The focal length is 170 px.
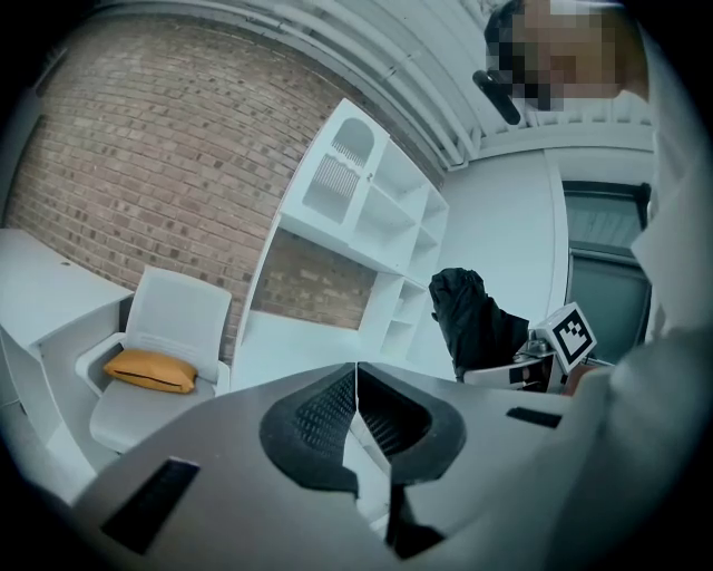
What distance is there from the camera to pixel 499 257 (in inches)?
38.47

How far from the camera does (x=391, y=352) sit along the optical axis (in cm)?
107.8

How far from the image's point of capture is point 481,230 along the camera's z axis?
3.692 feet

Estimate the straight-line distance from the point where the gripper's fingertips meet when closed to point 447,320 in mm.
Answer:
161

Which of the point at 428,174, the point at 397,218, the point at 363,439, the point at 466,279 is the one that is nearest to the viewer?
the point at 466,279

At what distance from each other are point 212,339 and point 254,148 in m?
0.944

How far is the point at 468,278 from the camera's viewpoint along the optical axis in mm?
212

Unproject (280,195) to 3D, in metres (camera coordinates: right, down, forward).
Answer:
(-0.381, -0.452, 0.780)

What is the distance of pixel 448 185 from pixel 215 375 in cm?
233.2

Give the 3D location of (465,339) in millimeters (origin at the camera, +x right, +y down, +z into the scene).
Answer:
(149, 76, 197)

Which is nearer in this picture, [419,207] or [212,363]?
[212,363]

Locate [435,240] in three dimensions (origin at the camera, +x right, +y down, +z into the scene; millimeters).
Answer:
(536, -282, 1040)

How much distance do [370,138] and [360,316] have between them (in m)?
1.063

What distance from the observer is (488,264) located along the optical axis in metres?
1.029

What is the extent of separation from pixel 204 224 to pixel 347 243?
673mm

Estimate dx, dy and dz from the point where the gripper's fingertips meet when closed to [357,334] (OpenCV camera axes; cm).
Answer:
(1.2, 28.0, 96.2)

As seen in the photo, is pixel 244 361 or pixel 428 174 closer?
pixel 244 361

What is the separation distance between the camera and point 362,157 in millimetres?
668

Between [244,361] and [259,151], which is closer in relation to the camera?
[244,361]

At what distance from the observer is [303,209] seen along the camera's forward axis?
1.826 feet

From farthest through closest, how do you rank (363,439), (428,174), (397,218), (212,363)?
(428,174), (397,218), (212,363), (363,439)

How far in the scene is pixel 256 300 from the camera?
0.793 meters

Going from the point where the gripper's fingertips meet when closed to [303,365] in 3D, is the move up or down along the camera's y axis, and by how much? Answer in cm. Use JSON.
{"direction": "down", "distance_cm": 25.5}

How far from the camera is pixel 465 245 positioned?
1.209 metres

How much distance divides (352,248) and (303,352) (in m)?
0.495

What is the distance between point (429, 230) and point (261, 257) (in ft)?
3.681

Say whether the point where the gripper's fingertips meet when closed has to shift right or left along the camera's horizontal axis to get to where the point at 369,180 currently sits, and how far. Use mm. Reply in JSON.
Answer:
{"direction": "right", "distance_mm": 60}
